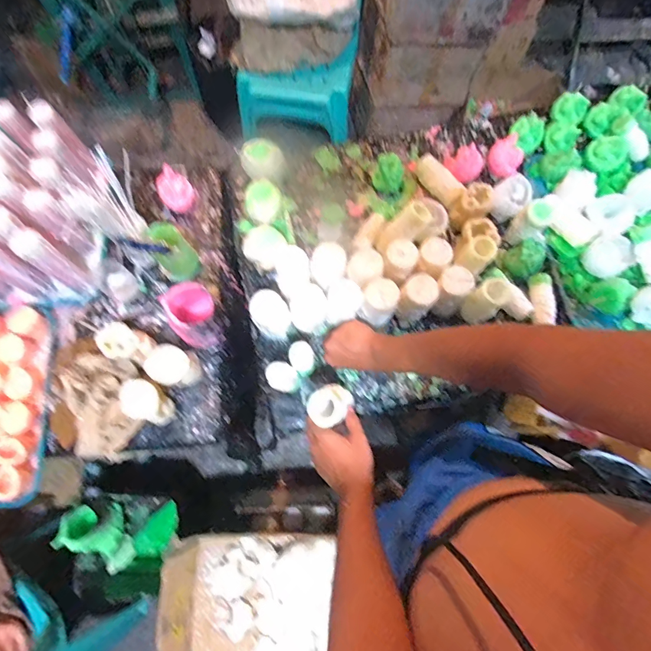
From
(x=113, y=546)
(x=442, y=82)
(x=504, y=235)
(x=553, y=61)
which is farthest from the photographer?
(x=553, y=61)

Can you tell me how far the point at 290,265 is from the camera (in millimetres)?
690

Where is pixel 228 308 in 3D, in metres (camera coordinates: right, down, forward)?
(-0.196, -0.035, 0.779)

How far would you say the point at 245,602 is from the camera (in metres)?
0.92

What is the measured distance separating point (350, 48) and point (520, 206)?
2.872 feet

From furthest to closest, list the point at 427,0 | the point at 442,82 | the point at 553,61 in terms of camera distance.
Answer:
the point at 553,61 → the point at 442,82 → the point at 427,0

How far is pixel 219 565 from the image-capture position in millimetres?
929

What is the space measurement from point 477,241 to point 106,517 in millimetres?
1032

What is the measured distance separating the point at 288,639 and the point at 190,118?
1.88 m

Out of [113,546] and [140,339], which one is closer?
[140,339]

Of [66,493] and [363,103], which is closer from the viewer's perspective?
[66,493]

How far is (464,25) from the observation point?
1.23 m

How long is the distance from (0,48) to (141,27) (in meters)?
0.57

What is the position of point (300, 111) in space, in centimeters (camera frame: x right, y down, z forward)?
(-8.2, -68.5, 124.7)

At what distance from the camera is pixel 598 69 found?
179.8 centimetres

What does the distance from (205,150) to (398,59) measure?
0.83m

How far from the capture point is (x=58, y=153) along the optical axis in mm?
673

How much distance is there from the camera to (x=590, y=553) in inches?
11.40

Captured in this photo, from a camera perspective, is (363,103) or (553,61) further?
(553,61)

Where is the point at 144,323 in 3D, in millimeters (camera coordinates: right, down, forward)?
(-341, -5, 731)

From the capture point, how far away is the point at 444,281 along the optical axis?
66.4cm

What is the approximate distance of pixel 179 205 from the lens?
77.5 centimetres

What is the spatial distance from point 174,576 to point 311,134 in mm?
1343
